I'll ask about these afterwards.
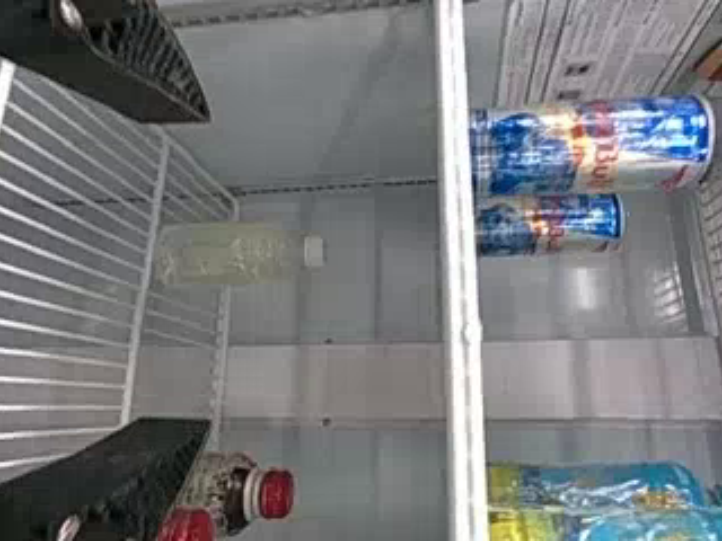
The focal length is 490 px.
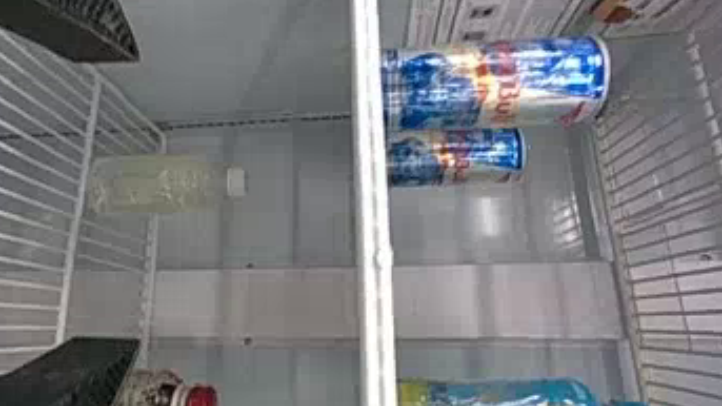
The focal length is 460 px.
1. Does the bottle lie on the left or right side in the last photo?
left
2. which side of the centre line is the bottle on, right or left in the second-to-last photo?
left
